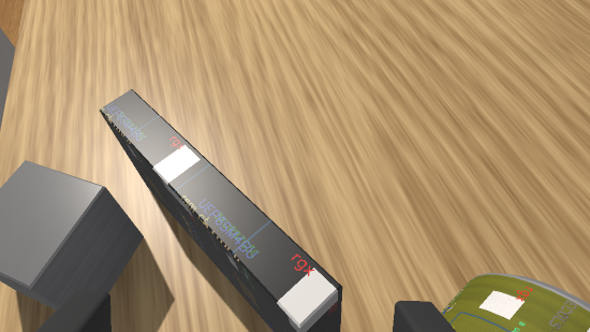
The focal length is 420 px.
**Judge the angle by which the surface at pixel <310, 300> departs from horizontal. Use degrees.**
0°

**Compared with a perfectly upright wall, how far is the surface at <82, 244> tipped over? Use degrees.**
0°

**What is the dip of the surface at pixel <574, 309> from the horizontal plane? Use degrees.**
11°

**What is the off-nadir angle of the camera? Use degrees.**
37°

